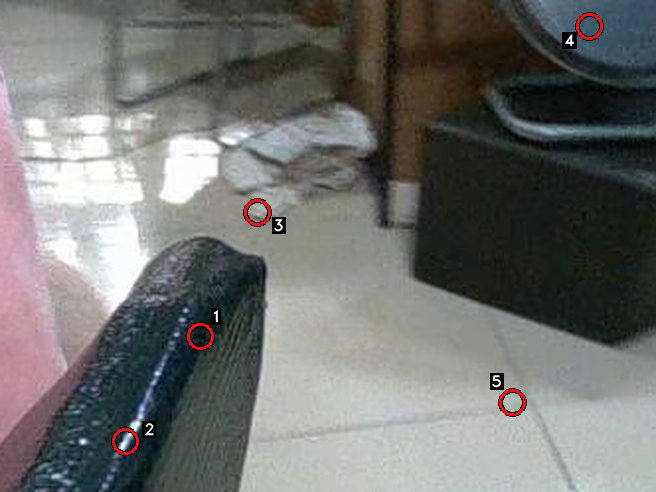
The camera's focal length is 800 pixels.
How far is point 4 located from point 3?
Going straight from point 4 to point 3 covers 27.8 inches.
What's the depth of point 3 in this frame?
Seen from the camera, point 3 lies at a depth of 60.2 inches.
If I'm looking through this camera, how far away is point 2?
Seen from the camera, point 2 lies at a depth of 2.4 inches.
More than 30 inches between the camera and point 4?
Yep
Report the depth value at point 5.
Relative to the camera, point 5 sits at a depth of 43.9 inches.
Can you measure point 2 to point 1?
distance from point 2 to point 1 is roughly 0.5 inches
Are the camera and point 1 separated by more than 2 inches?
Yep
